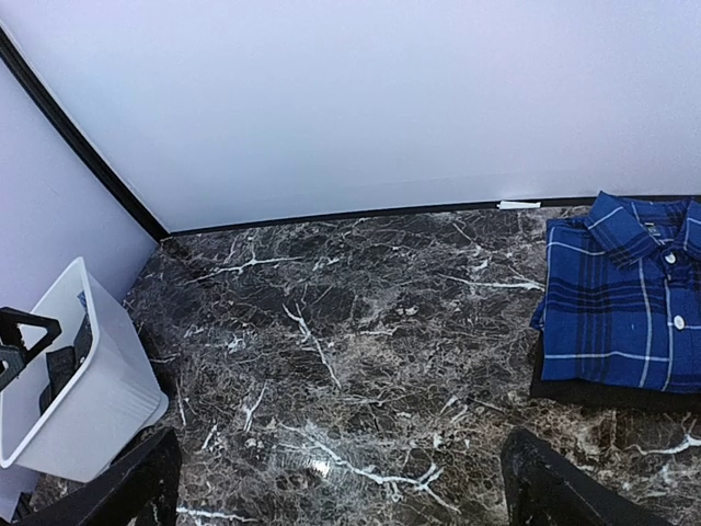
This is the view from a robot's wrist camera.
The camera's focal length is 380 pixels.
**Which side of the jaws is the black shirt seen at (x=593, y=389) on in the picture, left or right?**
right

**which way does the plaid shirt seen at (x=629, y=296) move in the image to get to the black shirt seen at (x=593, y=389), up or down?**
down

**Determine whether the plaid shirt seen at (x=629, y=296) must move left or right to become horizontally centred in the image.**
left

